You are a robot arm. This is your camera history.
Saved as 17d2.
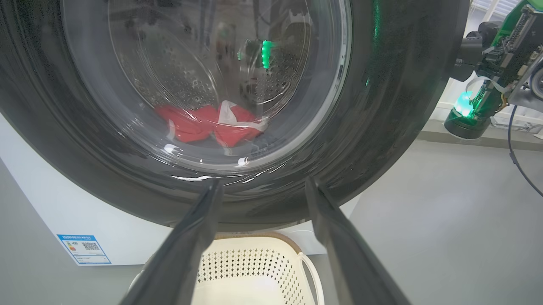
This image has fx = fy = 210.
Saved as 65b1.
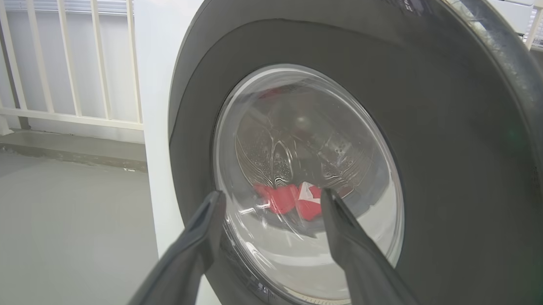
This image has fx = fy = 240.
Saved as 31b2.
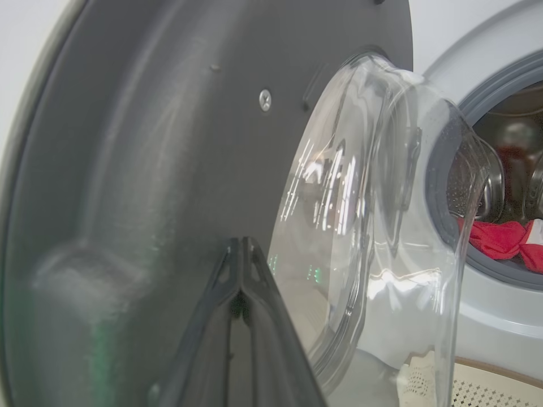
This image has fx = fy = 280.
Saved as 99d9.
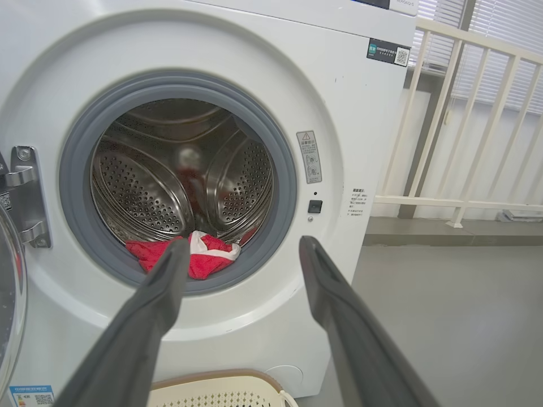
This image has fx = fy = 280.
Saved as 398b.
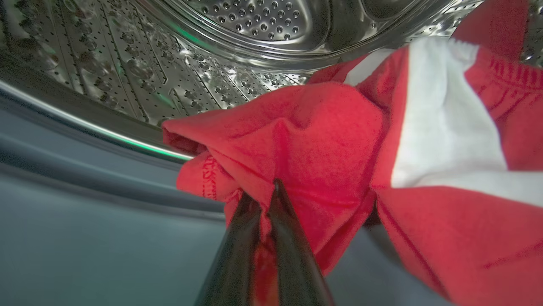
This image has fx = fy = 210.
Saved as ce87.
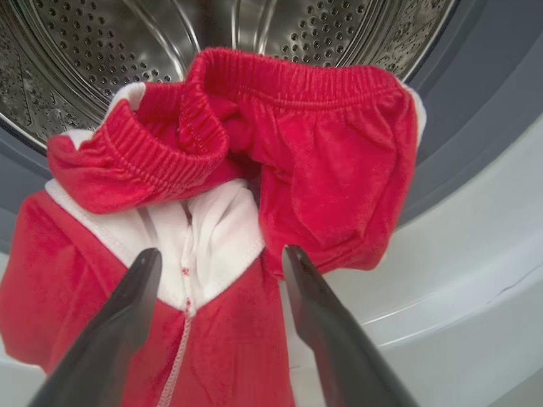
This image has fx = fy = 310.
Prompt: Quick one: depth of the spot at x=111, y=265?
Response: 117 mm

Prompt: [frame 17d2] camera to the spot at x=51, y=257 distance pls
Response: 449 mm

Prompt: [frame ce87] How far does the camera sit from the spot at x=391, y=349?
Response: 211 mm

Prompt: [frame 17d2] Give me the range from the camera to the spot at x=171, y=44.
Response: 295 mm

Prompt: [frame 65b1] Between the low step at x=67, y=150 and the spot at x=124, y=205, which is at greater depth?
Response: the low step at x=67, y=150

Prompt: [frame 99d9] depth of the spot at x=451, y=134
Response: 1636 mm

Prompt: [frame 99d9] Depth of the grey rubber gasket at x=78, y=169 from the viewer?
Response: 337 mm

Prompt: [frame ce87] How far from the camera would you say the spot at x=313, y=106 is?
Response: 124 mm

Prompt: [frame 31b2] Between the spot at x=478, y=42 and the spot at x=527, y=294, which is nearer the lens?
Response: the spot at x=478, y=42

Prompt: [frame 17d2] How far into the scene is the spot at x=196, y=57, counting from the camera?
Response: 314 mm

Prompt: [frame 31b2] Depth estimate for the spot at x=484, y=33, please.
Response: 349 mm

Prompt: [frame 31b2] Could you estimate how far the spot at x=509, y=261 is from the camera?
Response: 444 mm

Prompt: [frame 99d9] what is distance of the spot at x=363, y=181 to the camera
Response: 435 mm

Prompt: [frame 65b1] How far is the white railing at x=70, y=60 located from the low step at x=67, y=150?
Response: 483 mm

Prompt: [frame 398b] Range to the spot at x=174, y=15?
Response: 281 mm

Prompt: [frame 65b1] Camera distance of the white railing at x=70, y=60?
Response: 1273 mm

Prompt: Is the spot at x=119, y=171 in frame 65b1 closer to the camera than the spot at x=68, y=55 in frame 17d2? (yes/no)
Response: no

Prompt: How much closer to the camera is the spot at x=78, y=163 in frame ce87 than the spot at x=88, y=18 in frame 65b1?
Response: 1090 mm

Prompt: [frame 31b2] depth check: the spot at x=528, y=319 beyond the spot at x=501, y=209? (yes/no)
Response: no

